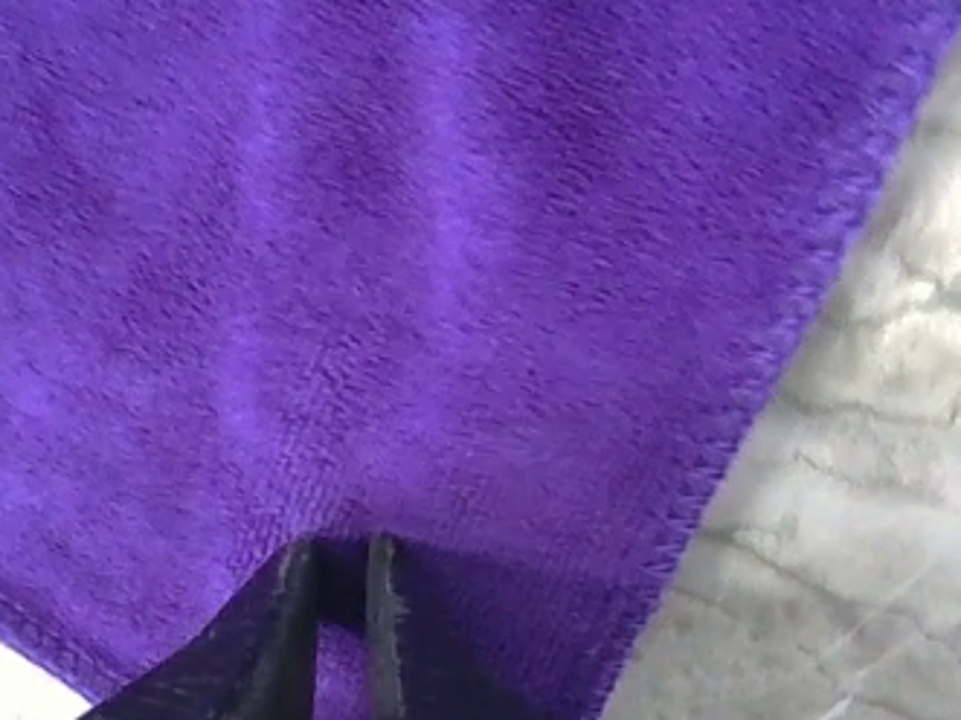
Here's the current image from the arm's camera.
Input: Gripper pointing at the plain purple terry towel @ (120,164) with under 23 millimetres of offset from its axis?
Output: no
